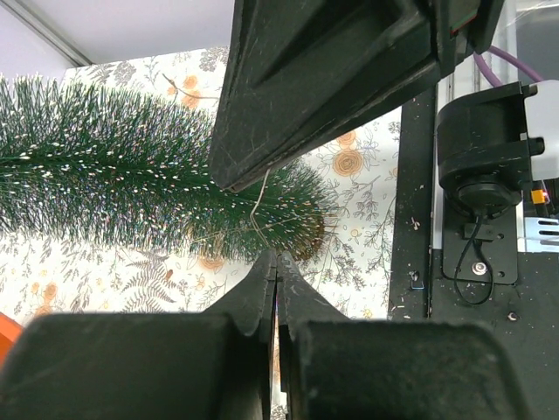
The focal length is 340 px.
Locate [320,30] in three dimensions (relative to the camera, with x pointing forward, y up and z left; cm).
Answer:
(9.1, 4.9, -1.1)

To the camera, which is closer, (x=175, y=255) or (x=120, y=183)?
(x=120, y=183)

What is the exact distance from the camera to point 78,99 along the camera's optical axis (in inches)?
6.52

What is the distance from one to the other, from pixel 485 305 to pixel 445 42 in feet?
1.108

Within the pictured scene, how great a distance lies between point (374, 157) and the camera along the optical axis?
441 millimetres

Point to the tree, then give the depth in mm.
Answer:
(113, 192), 177 mm

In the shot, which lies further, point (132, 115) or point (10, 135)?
point (132, 115)

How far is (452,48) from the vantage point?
0.093 metres

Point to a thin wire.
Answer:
(256, 205)

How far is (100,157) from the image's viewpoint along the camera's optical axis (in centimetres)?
17.0

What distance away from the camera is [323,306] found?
0.277 feet

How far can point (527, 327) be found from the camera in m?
0.327

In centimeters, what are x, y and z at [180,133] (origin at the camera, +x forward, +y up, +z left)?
(19.9, 4.7, 5.9)

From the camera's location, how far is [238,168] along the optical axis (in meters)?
0.113

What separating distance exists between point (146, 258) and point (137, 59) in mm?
414

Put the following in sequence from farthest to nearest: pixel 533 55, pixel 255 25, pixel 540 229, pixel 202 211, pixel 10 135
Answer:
1. pixel 533 55
2. pixel 540 229
3. pixel 202 211
4. pixel 10 135
5. pixel 255 25

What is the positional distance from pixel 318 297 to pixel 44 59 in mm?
856

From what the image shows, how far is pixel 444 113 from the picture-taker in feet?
0.980

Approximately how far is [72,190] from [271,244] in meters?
0.163
